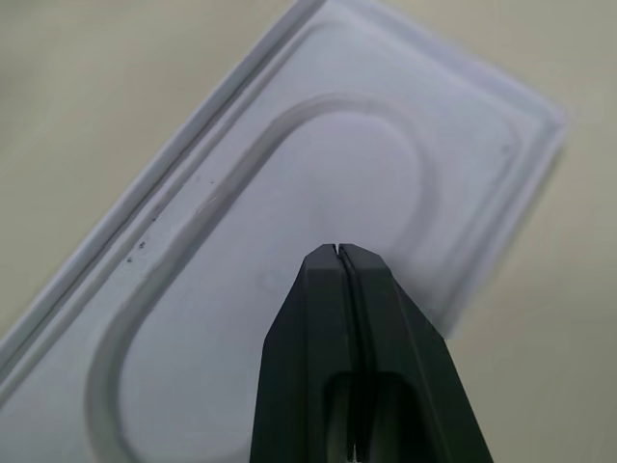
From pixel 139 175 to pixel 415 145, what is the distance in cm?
8.9

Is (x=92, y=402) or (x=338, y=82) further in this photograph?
(x=338, y=82)

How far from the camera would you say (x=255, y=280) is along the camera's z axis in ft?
0.347

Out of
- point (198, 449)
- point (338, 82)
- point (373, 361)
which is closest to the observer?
point (373, 361)

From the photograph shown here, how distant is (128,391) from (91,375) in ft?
0.035

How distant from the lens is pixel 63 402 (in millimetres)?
95

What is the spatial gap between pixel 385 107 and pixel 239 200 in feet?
0.183

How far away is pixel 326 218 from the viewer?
112 mm

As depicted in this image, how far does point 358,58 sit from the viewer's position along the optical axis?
0.439 ft

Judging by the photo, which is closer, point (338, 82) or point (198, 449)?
point (198, 449)

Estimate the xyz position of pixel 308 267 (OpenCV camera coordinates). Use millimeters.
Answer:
(1, 8, 79)

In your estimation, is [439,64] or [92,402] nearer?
[92,402]

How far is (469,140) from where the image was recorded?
0.412ft

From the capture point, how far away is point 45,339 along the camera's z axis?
0.329ft

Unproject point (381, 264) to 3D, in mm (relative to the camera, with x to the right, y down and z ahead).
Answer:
(16, 7, 78)

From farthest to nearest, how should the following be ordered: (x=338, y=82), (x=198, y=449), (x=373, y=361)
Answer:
1. (x=338, y=82)
2. (x=198, y=449)
3. (x=373, y=361)

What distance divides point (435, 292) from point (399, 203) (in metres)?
0.028

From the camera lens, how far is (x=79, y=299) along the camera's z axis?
103mm

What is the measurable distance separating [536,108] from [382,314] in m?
0.103

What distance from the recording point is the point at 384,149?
11.9 centimetres

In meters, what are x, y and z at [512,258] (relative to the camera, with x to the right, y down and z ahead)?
(0.060, 0.008, 0.109)

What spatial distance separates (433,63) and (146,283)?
118mm

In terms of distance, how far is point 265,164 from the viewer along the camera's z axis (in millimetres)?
118
